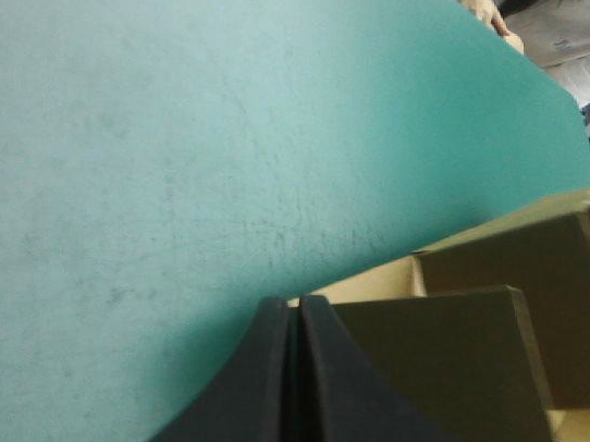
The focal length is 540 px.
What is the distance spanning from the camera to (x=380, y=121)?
44.5 cm

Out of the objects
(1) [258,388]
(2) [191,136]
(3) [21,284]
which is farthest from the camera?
(2) [191,136]

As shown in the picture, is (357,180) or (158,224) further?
(357,180)

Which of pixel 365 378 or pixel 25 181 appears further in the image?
pixel 25 181

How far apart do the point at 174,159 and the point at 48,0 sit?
9.5 centimetres

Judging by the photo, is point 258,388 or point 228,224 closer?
point 258,388

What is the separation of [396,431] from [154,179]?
22.1cm

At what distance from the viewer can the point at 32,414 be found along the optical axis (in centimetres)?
20.3

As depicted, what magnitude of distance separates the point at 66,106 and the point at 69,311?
9.4cm

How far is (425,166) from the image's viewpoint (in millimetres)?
480

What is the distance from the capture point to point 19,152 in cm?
22.4

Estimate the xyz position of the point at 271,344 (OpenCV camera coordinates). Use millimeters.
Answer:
(-4, 21, 94)

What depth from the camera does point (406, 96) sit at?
49.2cm

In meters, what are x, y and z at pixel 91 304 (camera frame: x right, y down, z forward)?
(-0.086, 0.035, 0.229)

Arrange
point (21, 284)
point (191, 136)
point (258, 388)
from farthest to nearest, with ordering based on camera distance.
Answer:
point (191, 136) → point (21, 284) → point (258, 388)

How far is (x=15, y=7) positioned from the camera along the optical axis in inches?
9.50

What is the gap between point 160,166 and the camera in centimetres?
27.4

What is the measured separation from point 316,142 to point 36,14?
0.624ft

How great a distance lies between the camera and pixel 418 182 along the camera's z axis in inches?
18.25

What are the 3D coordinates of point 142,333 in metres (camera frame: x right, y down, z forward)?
(-0.068, 0.050, 0.242)

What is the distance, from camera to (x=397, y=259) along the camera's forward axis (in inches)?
15.63

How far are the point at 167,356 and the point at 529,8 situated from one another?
130.0cm

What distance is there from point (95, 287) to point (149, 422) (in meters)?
0.062
